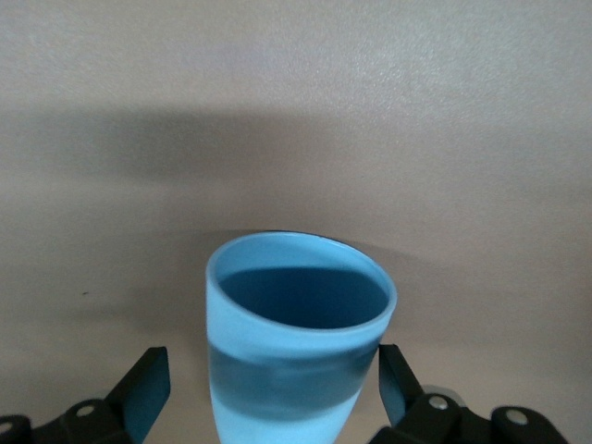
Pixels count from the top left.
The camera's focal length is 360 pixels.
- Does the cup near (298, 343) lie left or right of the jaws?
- Right
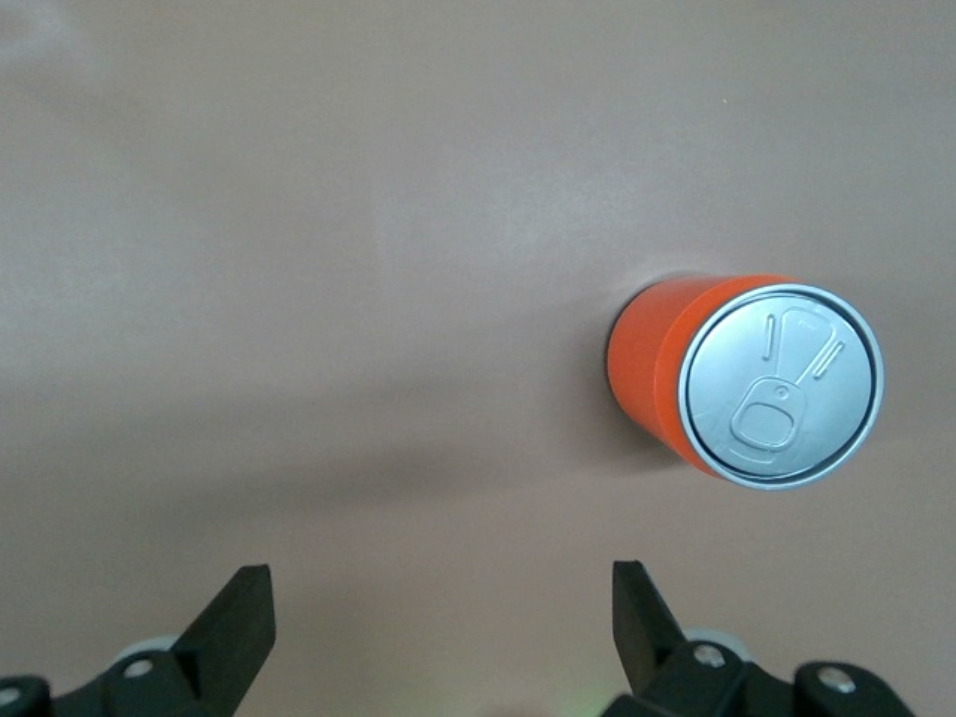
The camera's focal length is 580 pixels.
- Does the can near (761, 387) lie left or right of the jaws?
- Right
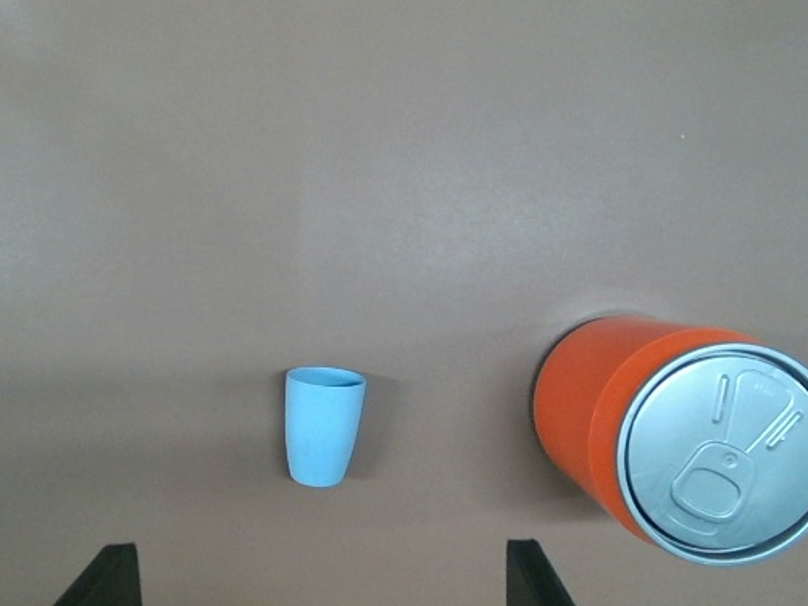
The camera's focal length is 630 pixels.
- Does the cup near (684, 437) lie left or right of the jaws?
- Right
